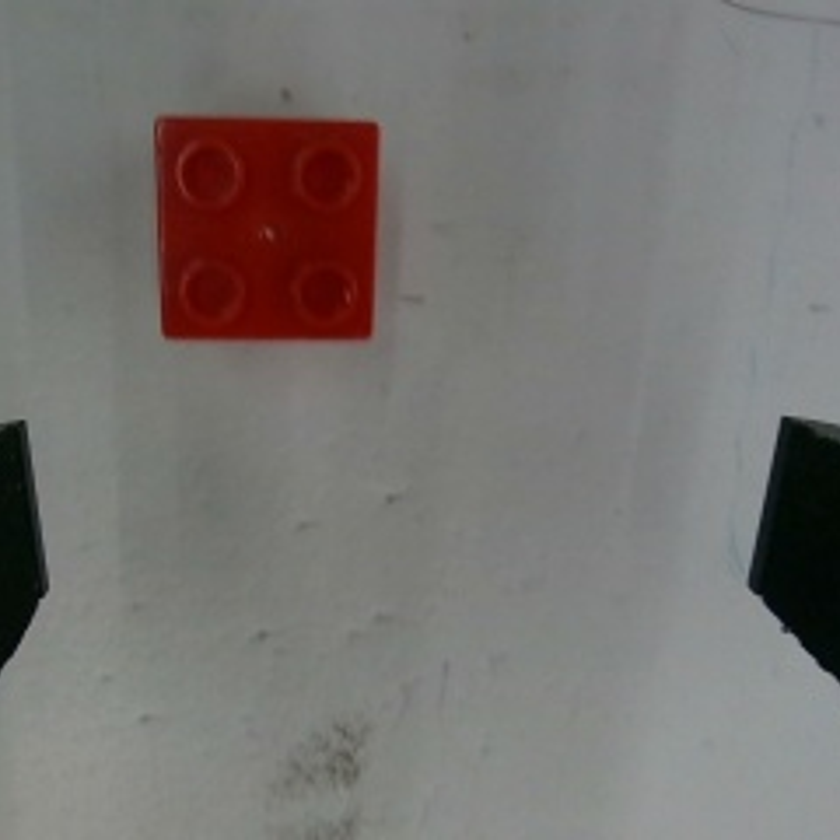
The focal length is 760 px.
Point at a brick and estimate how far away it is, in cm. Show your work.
Pixel: (271, 225)
Edges: (159, 227), (376, 227)
Size in the image = 376 - 159 = 217 px
True size ~ 3.6 cm
Distance from the camera = focal length * true size / size in the image = 760 * 3.6 / 217 = 12.6 cm
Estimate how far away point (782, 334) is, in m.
0.157
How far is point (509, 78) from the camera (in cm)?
14.0
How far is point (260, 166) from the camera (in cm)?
12.4
